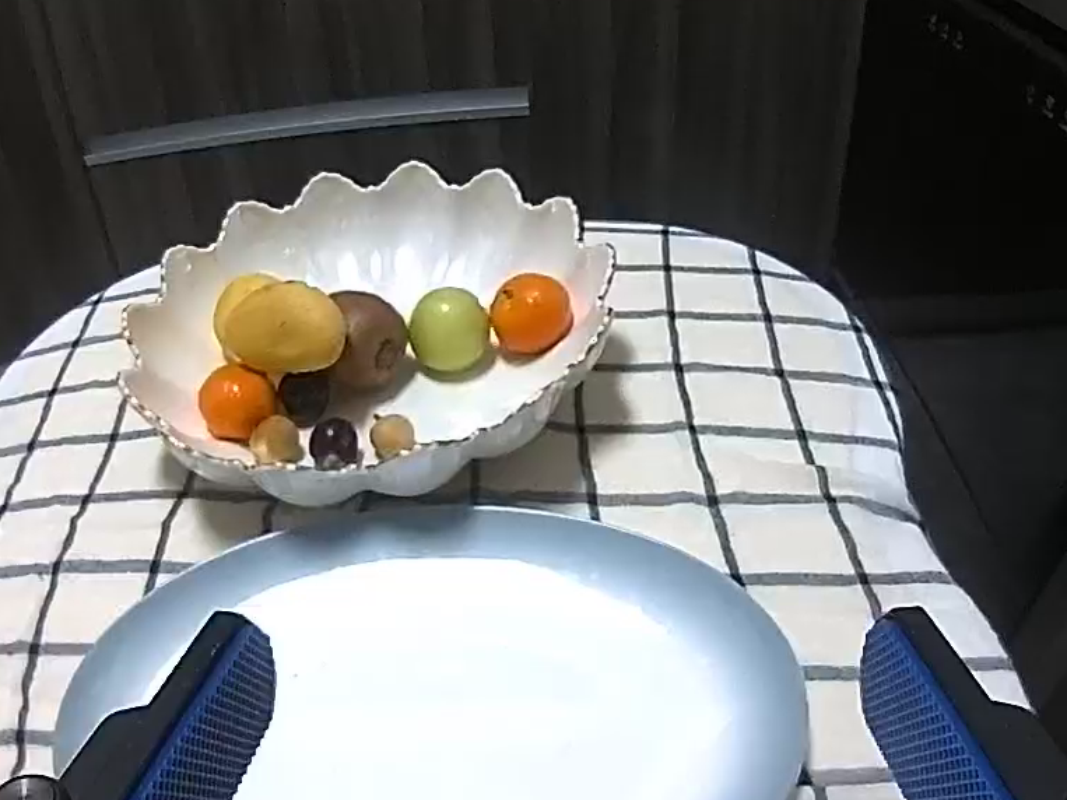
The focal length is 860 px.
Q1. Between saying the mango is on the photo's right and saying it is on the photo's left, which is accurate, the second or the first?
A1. the second

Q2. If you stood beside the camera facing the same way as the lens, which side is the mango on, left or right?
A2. left

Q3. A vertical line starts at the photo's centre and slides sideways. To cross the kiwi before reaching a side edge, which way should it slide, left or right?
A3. left

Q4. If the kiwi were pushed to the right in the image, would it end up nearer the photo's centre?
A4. yes

